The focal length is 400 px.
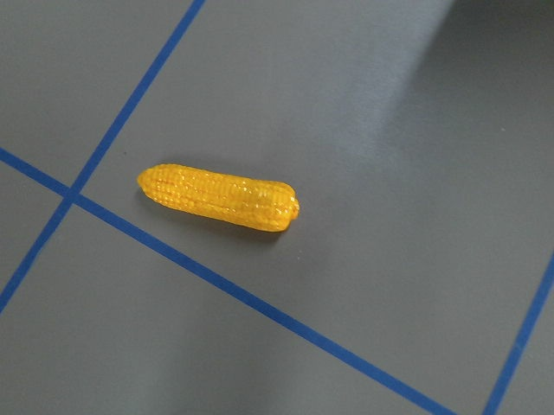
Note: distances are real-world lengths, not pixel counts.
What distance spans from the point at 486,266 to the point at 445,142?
0.382 ft

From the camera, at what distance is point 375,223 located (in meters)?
0.354

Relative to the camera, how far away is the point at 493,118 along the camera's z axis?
0.368 meters

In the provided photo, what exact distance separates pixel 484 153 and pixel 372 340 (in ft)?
0.643

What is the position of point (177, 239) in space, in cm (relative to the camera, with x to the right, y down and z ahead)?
(-8.8, 2.9, 35.2)

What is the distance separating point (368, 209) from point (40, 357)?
30.9cm

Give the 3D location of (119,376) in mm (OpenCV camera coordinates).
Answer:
(-133, 143, 334)

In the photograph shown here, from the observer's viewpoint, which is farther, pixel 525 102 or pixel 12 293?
pixel 525 102

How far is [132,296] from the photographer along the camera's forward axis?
0.344 m

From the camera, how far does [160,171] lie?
1.071ft

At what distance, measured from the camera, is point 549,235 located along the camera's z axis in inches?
13.87

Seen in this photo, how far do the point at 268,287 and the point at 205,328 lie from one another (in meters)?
0.064

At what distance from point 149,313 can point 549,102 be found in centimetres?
41.1

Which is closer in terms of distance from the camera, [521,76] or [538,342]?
[538,342]

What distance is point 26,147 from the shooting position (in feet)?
1.193

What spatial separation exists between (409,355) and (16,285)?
1.121 ft

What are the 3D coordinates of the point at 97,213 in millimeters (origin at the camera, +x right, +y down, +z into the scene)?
(-160, 6, 355)

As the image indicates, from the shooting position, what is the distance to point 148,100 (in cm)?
37.0

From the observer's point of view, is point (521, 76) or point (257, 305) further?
point (521, 76)

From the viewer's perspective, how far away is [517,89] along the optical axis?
0.373 metres

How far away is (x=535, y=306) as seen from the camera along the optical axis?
1.127ft
